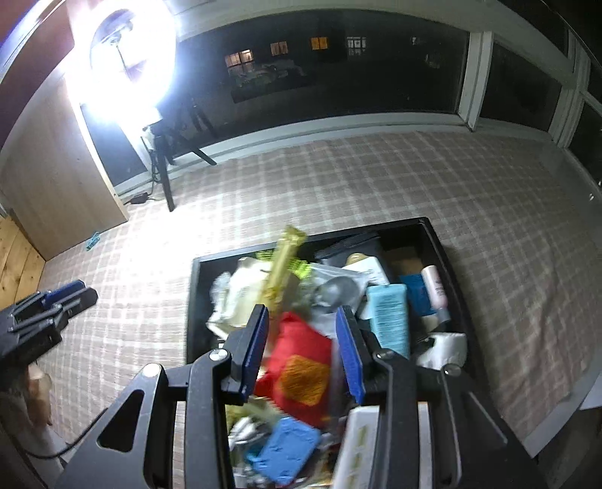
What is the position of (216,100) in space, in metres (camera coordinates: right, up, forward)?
(-0.196, 0.349, 0.423)

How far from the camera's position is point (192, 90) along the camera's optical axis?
38.0cm

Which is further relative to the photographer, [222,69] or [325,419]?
[222,69]

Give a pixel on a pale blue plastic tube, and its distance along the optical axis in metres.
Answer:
(389, 312), 0.192 metres

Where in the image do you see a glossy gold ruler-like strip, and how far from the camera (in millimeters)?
(280,275), 211 millimeters

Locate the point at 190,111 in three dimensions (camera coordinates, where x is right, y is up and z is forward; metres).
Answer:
(-0.257, 0.327, 0.418)

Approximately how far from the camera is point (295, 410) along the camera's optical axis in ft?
0.511

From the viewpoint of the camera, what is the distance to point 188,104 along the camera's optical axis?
0.402 metres

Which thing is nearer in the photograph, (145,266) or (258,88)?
(145,266)

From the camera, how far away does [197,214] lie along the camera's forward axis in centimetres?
40.7

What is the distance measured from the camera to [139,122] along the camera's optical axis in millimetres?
309

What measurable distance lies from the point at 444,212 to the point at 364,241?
18.5cm

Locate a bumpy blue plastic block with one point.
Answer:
(286, 451)

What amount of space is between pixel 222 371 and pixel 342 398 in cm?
13.2

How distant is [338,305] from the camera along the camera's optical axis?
0.710ft

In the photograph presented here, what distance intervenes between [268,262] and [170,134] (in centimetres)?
41.5

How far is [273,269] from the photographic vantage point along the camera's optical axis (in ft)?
0.691

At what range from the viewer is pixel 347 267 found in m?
0.249

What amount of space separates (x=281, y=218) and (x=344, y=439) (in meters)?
0.315

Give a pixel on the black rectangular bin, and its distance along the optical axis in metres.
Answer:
(196,301), 0.259 metres

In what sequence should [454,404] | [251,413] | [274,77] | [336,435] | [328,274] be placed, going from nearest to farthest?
1. [454,404]
2. [336,435]
3. [251,413]
4. [328,274]
5. [274,77]
